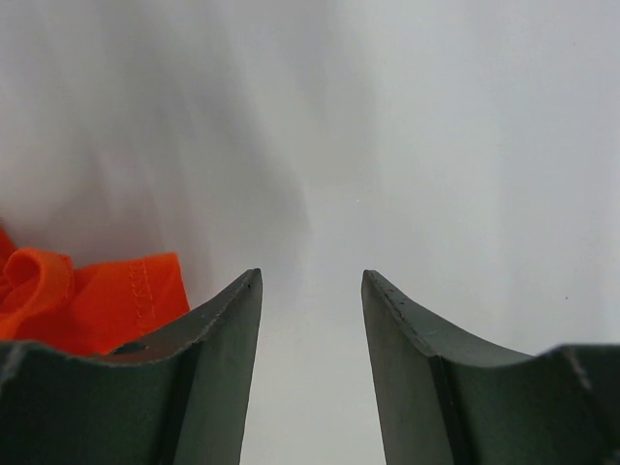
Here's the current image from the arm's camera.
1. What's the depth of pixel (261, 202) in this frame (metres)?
0.186 meters
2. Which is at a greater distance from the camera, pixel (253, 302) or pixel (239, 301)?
pixel (253, 302)
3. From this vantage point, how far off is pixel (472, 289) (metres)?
0.225 meters
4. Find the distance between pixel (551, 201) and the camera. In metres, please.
0.218 meters
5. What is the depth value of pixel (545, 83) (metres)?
0.195 meters
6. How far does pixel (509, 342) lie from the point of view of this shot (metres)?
0.244 meters
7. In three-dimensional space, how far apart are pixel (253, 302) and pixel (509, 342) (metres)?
0.192 meters
